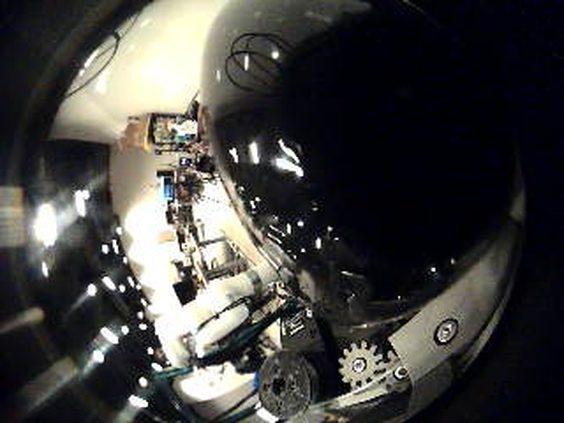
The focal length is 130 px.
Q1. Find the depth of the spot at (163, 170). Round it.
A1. From the lens, the spot at (163, 170) is about 3.16 m away.

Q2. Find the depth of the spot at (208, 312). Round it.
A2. From the lens, the spot at (208, 312) is about 0.32 m away.

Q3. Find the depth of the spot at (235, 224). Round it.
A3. From the lens, the spot at (235, 224) is about 2.34 m away.

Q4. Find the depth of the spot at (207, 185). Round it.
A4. From the lens, the spot at (207, 185) is about 3.35 m away.

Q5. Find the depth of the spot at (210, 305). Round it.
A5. From the lens, the spot at (210, 305) is about 0.34 m away.

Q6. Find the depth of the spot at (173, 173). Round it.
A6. From the lens, the spot at (173, 173) is about 3.45 m away.

